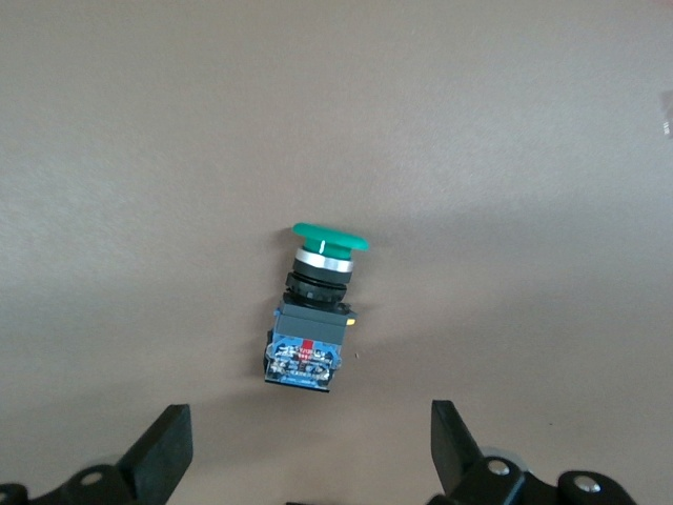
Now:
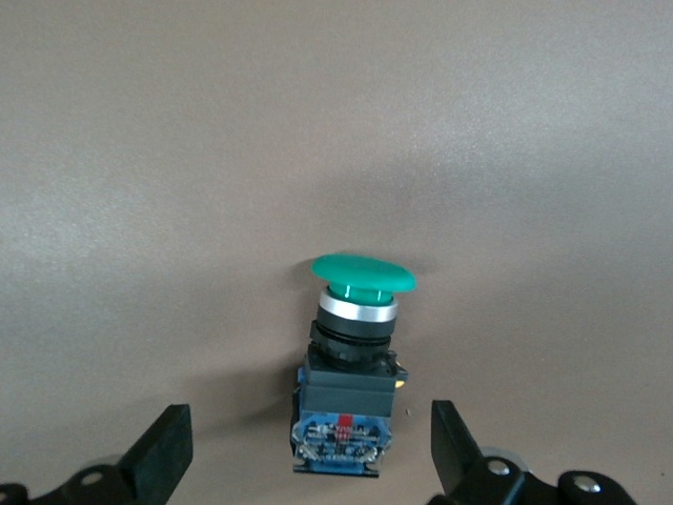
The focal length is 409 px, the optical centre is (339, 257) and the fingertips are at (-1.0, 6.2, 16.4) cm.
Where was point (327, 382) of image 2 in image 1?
[297, 314]
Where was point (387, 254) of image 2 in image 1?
[350, 229]
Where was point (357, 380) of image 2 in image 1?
[319, 314]
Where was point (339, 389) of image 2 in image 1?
[305, 320]
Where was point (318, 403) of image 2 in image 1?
[288, 329]
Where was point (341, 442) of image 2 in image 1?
[303, 361]
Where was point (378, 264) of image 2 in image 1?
[342, 232]
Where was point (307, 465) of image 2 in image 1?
[275, 377]
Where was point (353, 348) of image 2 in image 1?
[318, 289]
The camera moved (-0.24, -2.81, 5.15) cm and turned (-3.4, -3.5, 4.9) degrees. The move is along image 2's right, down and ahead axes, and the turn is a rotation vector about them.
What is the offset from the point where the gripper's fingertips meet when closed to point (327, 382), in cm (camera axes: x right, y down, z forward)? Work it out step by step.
In image 1: (297, 314)
Lens distortion: small
With the camera's turn undone = (297, 314) rotated by (3.4, 3.5, -4.9) degrees = (326, 292)
Shift in y = 292 - 382 = -90 px
Pixels from centre = 292 - 257 = 35 px
Depth = (focal length * move down - pixels from centre * move ahead) / shift = (409 * (-2.81) - 35 * 5.15) / (-90) = (-1149.29 - 180.25) / (-90) = -1329.54 / (-90) = 14.8 cm
Right of the camera = (x - centre x) * depth / focal length = (327 - 339) * 14.8 / 409 = -0.4 cm
Down from the camera = (y - centre y) * depth / focal length = (382 - 257) * 14.8 / 409 = 4.5 cm
From the fingertips = (right, down, depth) - fingertips = (-0.4, 4.5, 14.8) - (-1.0, 6.2, 16.4) = (0.6, -1.7, -1.6) cm
Is that point where the fingertips would close? no
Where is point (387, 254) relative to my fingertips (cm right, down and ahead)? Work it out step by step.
In image 1: (350, 229)
Lens distortion: small
With the camera's turn undone = (350, 229) rotated by (3.4, 3.5, -4.9) degrees = (372, 202)
Shift in y = 202 - 254 = -52 px
Pixels from centre = 202 - 257 = -55 px
Depth = (focal length * move down - pixels from centre * move ahead) / shift = (409 * (-2.81) - (-55) * 5.15) / (-52) = (-1149.29 - (-283.25)) / (-52) = -866.04 / (-52) = 16.7 cm
Right of the camera = (x - centre x) * depth / focal length = (387 - 339) * 16.7 / 409 = 2.0 cm
Down from the camera = (y - centre y) * depth / focal length = (254 - 257) * 16.7 / 409 = -0.1 cm
From the fingertips = (right, down, depth) - fingertips = (2.0, -0.1, 16.7) - (-1.0, 6.2, 16.4) = (3.0, -6.3, 0.3) cm
Is that point where the fingertips would close? no
